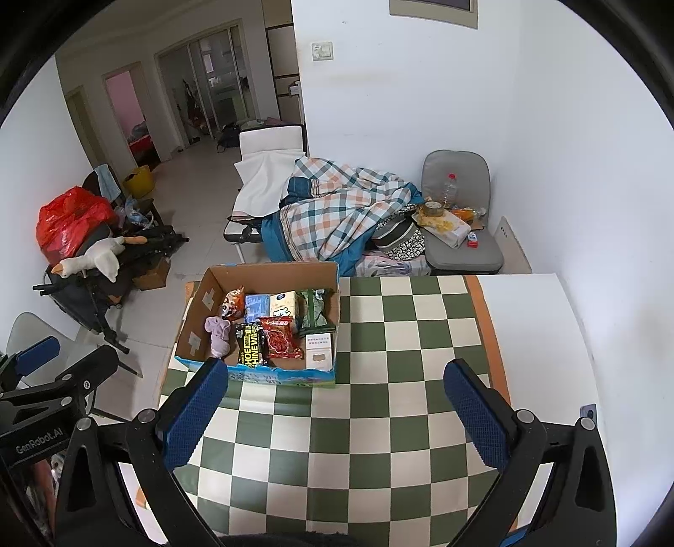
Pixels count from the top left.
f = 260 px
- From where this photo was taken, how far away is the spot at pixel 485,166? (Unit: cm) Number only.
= 105.0
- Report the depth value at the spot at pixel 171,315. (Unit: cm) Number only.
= 150.7
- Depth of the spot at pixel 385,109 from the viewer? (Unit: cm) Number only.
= 97.2
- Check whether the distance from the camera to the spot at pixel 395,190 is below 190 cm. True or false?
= true
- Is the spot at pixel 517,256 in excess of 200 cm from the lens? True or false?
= false
